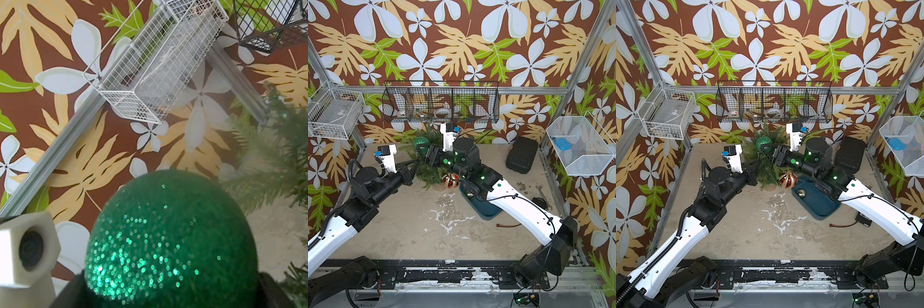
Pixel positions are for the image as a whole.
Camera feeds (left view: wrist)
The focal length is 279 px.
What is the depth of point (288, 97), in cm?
74.2
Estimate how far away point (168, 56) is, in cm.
51.9
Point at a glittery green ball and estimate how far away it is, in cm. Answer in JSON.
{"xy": [171, 267], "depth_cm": 7.8}
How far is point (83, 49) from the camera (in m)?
0.59
